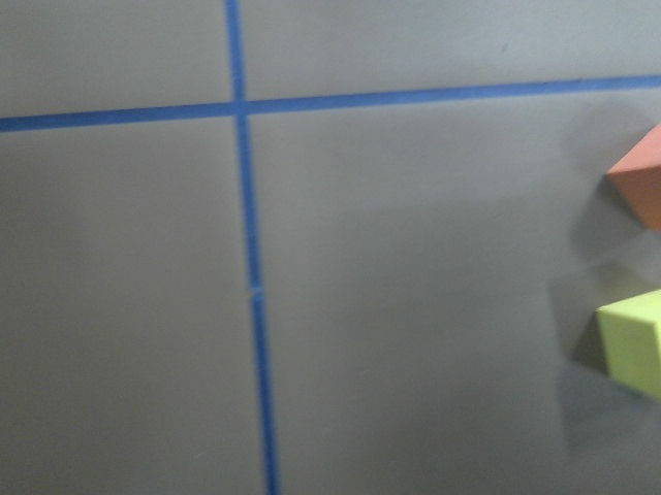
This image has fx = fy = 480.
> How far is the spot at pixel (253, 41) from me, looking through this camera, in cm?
34.7cm
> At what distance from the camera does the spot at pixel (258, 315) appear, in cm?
35.6cm
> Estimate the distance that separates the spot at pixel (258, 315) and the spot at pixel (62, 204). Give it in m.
0.158m
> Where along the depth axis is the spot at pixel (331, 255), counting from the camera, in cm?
36.1cm
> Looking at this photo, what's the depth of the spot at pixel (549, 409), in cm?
38.8cm
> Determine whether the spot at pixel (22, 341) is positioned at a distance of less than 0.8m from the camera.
yes
